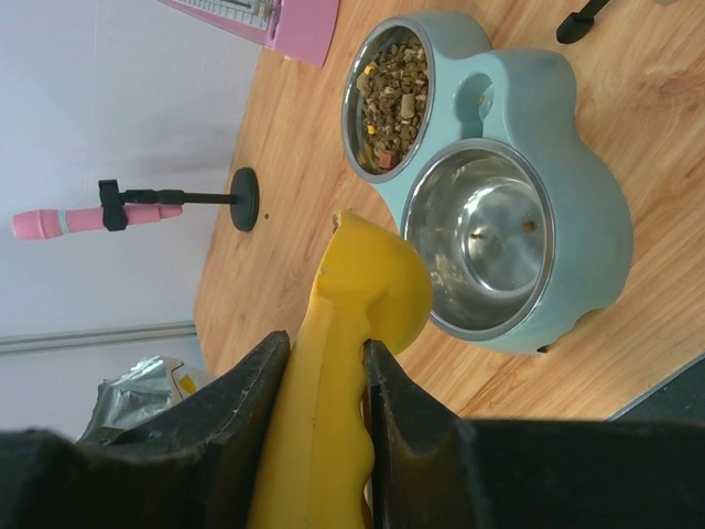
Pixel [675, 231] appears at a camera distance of 25.6 cm.
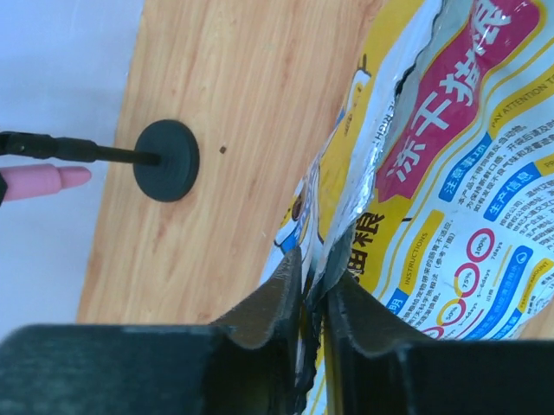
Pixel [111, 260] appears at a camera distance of 58.8 cm.
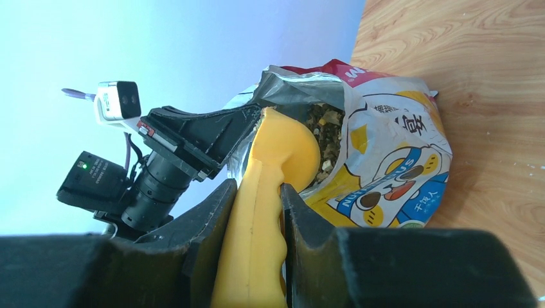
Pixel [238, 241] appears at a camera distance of 9.7 cm.
